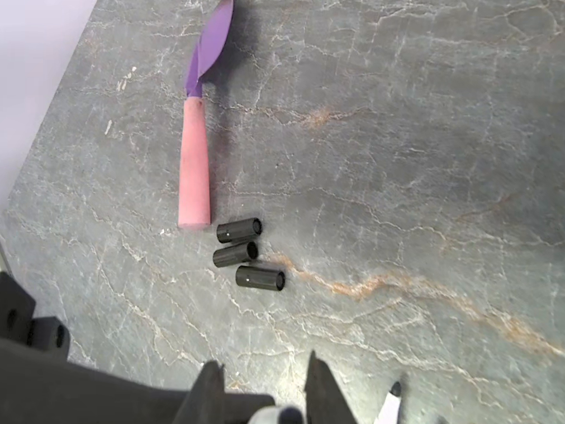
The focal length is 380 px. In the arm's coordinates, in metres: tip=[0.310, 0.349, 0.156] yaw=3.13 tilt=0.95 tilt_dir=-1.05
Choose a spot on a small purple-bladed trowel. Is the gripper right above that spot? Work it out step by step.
Small purple-bladed trowel: pixel (194, 158)
Spot straight below the gripper: (410, 341)
Offset right in the image: about -0.146 m
Offset up in the image: about 0.120 m
Image right, in the arm's axes = (cos(yaw), sin(yaw)) = (cos(3.13), sin(3.13)) = (-1.000, 0.012)
Image up, in the arm's axes = (-sin(yaw), cos(yaw)) = (-0.012, -1.000)
Move = offset right * image right + offset up * image up = -0.146 * (-1.000, 0.012) + 0.120 * (-0.012, -1.000) = (0.145, -0.122) m
Target = tip + move = (0.310, 0.349) + (0.145, -0.122) = (0.455, 0.227) m
Length of the move = sqrt(0.145^2 + (-0.122)^2) = 0.189 m
Lined up (within 0.02 m)? 0.189 >= 0.02, so no
